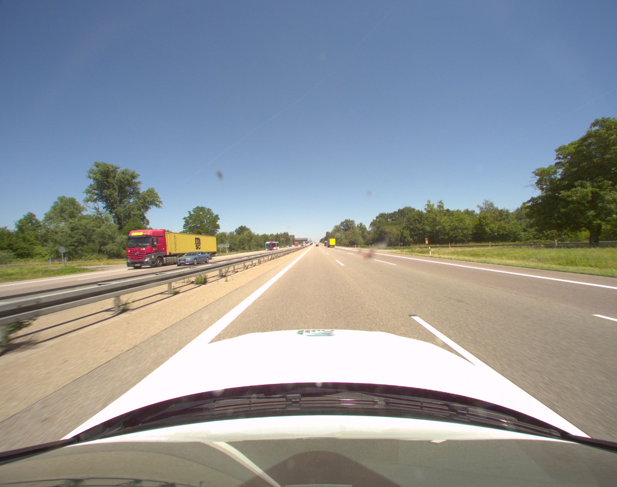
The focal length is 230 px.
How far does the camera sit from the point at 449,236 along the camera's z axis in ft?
211

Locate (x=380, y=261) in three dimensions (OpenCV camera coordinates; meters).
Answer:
(5.82, 1.63, 19.89)

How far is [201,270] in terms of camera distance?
354 inches

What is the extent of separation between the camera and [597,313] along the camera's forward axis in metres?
4.83

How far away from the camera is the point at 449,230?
64494 mm

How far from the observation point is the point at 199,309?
5.63 meters

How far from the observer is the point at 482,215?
5864 cm

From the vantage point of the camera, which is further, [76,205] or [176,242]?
[76,205]

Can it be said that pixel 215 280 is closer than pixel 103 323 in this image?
No

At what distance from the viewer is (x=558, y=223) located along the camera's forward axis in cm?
2529

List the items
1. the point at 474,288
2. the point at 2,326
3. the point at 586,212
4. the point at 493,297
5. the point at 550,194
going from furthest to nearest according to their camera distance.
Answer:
the point at 550,194 > the point at 586,212 > the point at 474,288 > the point at 493,297 > the point at 2,326

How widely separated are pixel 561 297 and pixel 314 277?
7971 millimetres

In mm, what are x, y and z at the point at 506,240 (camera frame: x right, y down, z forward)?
(45838, -368, 54569)

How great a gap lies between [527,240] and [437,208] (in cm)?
2140

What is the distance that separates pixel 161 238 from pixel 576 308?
2922cm

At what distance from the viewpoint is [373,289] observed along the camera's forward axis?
760cm

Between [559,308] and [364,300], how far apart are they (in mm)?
4276

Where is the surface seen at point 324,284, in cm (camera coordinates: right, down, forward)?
(46, 159, 884)

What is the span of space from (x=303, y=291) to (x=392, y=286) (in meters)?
3.17

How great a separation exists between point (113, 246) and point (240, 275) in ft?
207

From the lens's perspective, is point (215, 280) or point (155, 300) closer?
point (155, 300)

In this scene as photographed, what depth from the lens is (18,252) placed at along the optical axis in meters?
50.4

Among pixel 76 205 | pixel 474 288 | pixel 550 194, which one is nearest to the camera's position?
pixel 474 288
